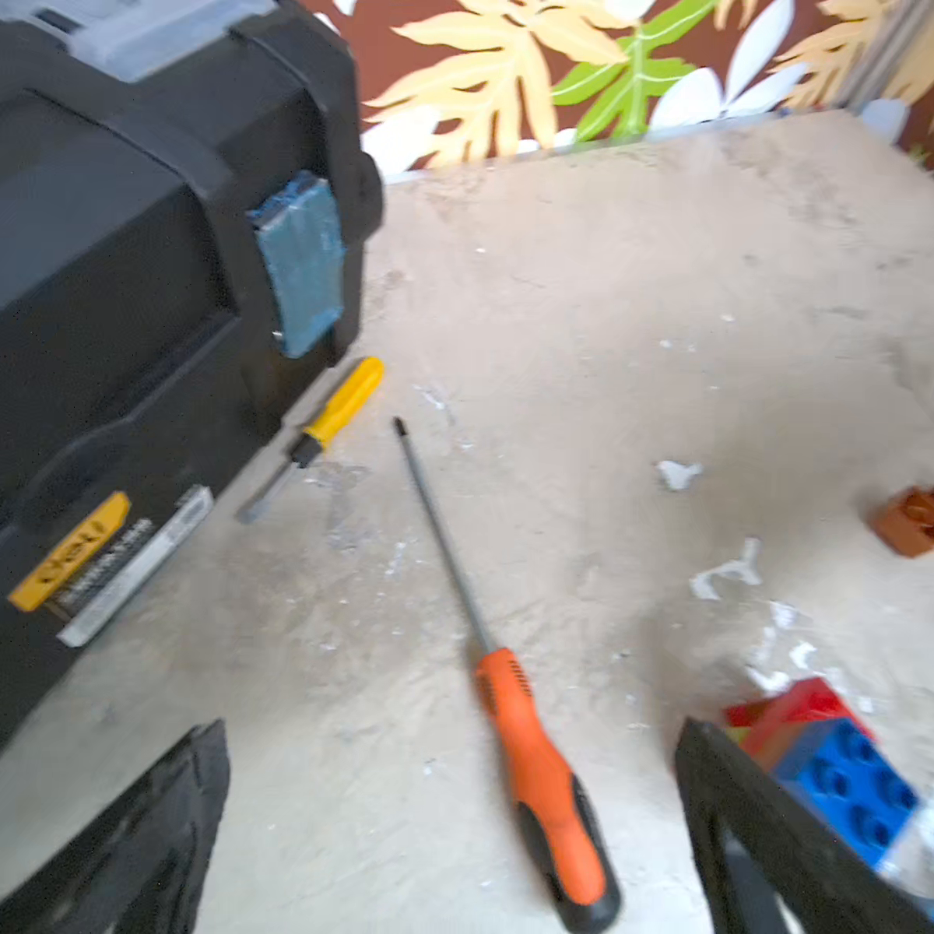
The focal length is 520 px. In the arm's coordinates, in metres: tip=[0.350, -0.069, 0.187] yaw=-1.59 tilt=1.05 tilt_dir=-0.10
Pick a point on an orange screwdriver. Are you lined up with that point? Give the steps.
Orange screwdriver: pixel (555, 815)
Where the gripper would land if it went straight down: (408, 793)
Gap right in the image ≈ 0.059 m
Gap up in the image ≈ -0.009 m
Image right, in the arm's axes = (cos(yaw), sin(yaw)) = (cos(-1.59), sin(-1.59)) = (-0.019, -1.000)
Image up, in the arm's axes = (-sin(yaw), cos(yaw)) = (1.000, -0.019)
Move = gap right · image right + gap up · image up = 0.059 · (-0.019, -1.000) + (-0.009) · (1.000, -0.019) = (-0.010, -0.059) m
Target = tip + move = (0.350, -0.069) + (-0.010, -0.059) = (0.340, -0.128) m
Length of the move = √((-0.010)² + (-0.059)²) = 0.060 m
Lined up (within 0.02 m)? 0.060 ≥ 0.02, so no
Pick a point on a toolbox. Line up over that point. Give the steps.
Toolbox: pixel (21, 332)
Where the gripper would land if it went straight down: (408, 793)
Gap right in the image ≈ -0.123 m
Gap up in the image ≈ 0.099 m
Image right, in the arm's axes = (cos(yaw), sin(yaw)) = (cos(-1.59), sin(-1.59)) = (-0.019, -1.000)
Image up, in the arm's axes = (-sin(yaw), cos(yaw)) = (1.000, -0.019)
Move = gap right · image right + gap up · image up = -0.123 · (-0.019, -1.000) + 0.099 · (1.000, -0.019) = (0.101, 0.121) m
Target = tip + move = (0.350, -0.069) + (0.101, 0.121) = (0.451, 0.052) m
Length of the move = √(0.101² + 0.121²) = 0.158 m
Lined up to begin with (within 0.02 m)? 0.158 ≥ 0.02, so no
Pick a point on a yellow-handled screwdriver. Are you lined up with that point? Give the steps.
Yellow-handled screwdriver: pixel (363, 380)
Where the gripper would land if it went straight down: (408, 793)
Gap right in the image ≈ -0.041 m
Gap up in the image ≈ 0.210 m
Image right, in the arm's axes = (cos(yaw), sin(yaw)) = (cos(-1.59), sin(-1.59)) = (-0.019, -1.000)
Image up, in the arm's axes = (-sin(yaw), cos(yaw)) = (1.000, -0.019)
Move = gap right · image right + gap up · image up = -0.041 · (-0.019, -1.000) + 0.210 · (1.000, -0.019) = (0.211, 0.037) m
Target = tip + move = (0.350, -0.069) + (0.211, 0.037) = (0.561, -0.032) m
Length of the move = √(0.211² + 0.037²) = 0.214 m
Lined up (within 0.02 m)? 0.214 ≥ 0.02, so no
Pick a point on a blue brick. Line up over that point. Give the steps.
Blue brick: pixel (835, 773)
Where the gripper would land if it went straight down: (408, 793)
Gap right in the image ≈ 0.140 m
Gap up in the image ≈ 0.003 m
Image right, in the arm's axes = (cos(yaw), sin(yaw)) = (cos(-1.59), sin(-1.59)) = (-0.019, -1.000)
Image up, in the arm's axes = (-sin(yaw), cos(yaw)) = (1.000, -0.019)
Move = gap right · image right + gap up · image up = 0.140 · (-0.019, -1.000) + 0.003 · (1.000, -0.019) = (0.000, -0.140) m
Target = tip + move = (0.350, -0.069) + (0.000, -0.140) = (0.350, -0.209) m
Length of the move = √(0.000² + (-0.140)²) = 0.140 m
Lined up to begin with (within 0.02 m)? 0.140 ≥ 0.02, so no
